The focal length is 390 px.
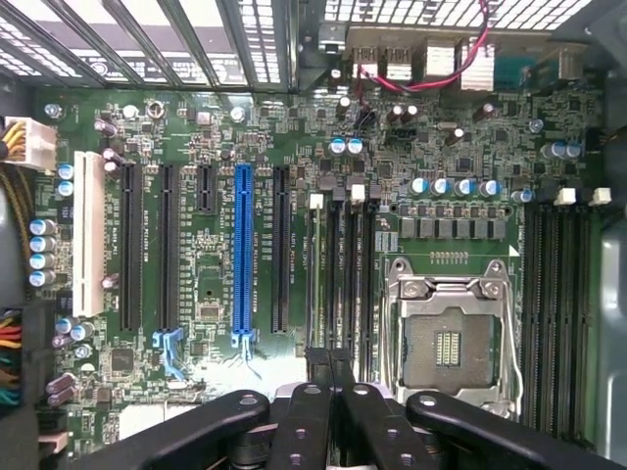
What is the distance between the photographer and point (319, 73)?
0.214 metres

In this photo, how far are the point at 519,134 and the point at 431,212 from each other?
0.229ft

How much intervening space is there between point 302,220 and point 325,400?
4.98 inches

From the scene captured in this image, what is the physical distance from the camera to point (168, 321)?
0.677 ft

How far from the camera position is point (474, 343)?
219 millimetres

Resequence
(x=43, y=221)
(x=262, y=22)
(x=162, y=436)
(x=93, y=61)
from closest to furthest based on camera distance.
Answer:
(x=162, y=436), (x=262, y=22), (x=93, y=61), (x=43, y=221)

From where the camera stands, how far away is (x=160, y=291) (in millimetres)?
209

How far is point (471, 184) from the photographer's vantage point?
21.4cm

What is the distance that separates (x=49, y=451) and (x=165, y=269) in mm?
114

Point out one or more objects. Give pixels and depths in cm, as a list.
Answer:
- empty silver processor socket [450,338]: 21.9 cm
- green motherboard [255,284]: 21.6 cm

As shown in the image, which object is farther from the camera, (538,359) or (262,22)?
(538,359)

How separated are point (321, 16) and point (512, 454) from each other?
17.9cm

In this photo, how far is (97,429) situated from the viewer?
8.39 inches

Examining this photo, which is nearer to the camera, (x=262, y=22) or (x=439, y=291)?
(x=262, y=22)

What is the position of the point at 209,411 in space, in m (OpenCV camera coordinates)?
(-0.025, 0.042, 0.094)

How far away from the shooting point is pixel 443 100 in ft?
0.712

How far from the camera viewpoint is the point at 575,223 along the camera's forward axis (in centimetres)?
22.0

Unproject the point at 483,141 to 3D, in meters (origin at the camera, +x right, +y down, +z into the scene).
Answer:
(0.098, -0.057, 0.221)
